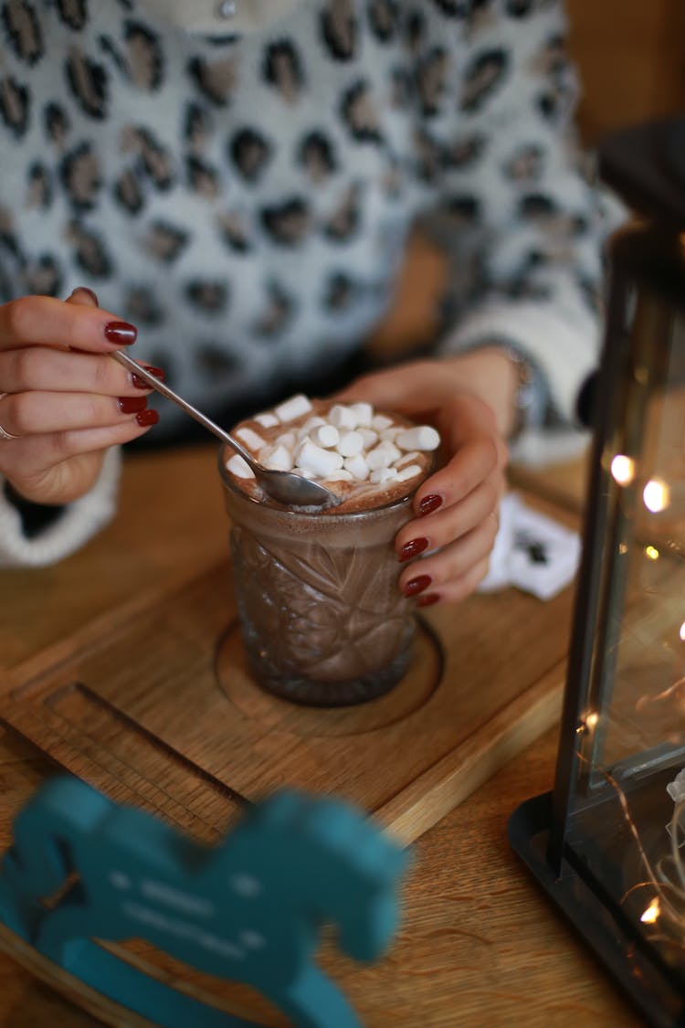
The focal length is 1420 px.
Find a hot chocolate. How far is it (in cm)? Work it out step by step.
Position in the image: (324, 554)
Opposite edges: (321, 702), (331, 406)
Apparent size = sqrt((331 - 321)^2 + (702 - 406)^2) = 296 px
True size: about 11.7 cm
Distance = focal length * true size / apparent size = 1420 * 11.7 / 296 = 56.1 cm
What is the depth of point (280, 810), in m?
0.410
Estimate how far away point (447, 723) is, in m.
0.577
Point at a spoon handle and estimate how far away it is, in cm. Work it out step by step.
Position in the image: (181, 403)
Opposite edges: (114, 351), (254, 460)
Apparent size = sqrt((254 - 114)^2 + (460 - 351)^2) = 177 px
True size: about 7.0 cm
Distance = focal length * true size / apparent size = 1420 * 7.0 / 177 = 56.2 cm
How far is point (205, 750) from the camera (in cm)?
56.7
